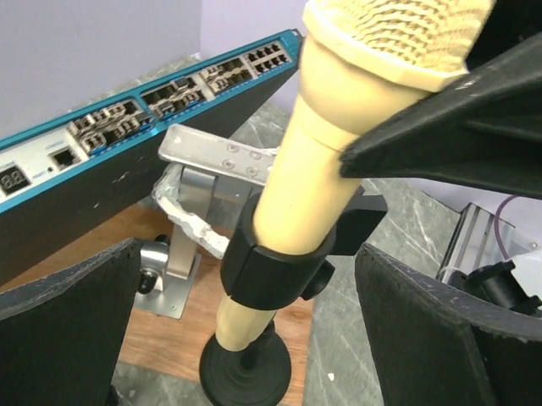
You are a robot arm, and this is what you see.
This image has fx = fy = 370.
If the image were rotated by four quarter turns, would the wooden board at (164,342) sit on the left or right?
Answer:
left
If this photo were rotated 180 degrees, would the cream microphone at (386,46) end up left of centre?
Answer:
yes
